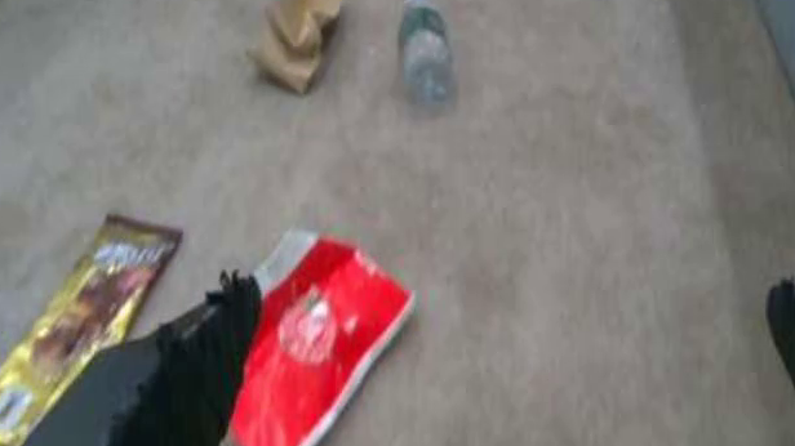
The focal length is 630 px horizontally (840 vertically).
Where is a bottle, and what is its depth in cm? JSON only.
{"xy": [425, 34], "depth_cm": 66.3}
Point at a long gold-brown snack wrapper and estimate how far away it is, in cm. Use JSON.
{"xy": [89, 315], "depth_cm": 50.6}
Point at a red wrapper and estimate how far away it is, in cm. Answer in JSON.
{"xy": [334, 311], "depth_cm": 46.7}
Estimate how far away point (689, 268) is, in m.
0.54
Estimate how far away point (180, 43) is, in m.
0.80
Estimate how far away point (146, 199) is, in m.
0.61
